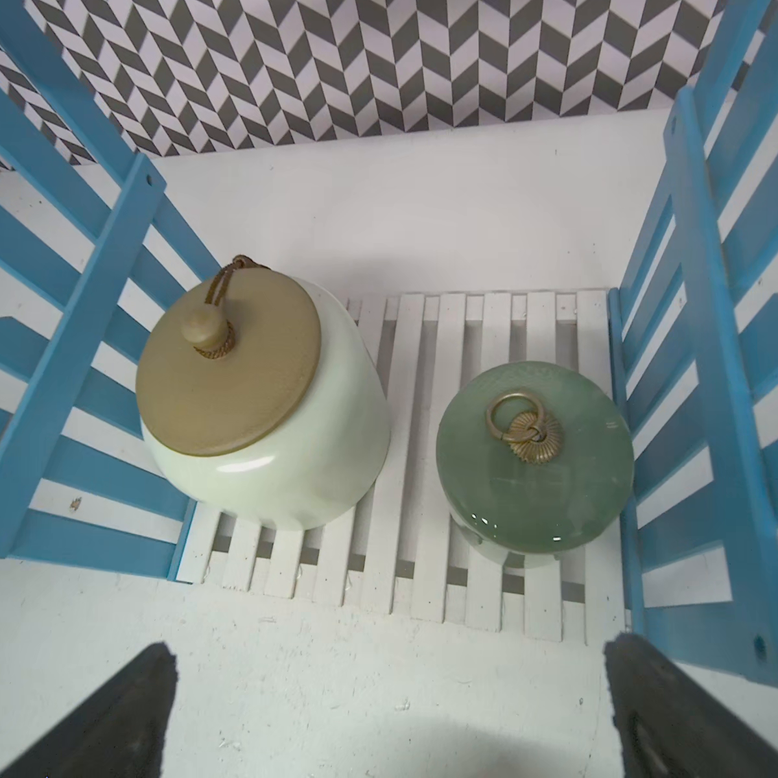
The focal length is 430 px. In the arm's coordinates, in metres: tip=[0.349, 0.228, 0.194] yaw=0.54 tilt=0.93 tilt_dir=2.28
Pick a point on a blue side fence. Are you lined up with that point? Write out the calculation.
Blue side fence: at (706, 377)
Spot straight below the gripper: (430, 639)
Offset right in the picture ≈ 0.111 m
Offset up in the picture ≈ 0.083 m
Picture right, in the arm's axes = (cos(yaw), sin(yaw)) = (cos(0.54), sin(0.54)) = (0.858, 0.514)
Picture up, in the arm's axes = (-sin(yaw), cos(yaw)) = (-0.514, 0.858)
Move = offset right × picture right + offset up × picture up = 0.111 × (0.858, 0.514) + 0.083 × (-0.514, 0.858) = (0.053, 0.128) m
New position = tip + move = (0.349, 0.228) + (0.053, 0.128) = (0.402, 0.356) m
Length of the move = √(0.053² + 0.128²) = 0.139 m
Lined up (within 0.02 m)? 0.139 ≥ 0.02, so no
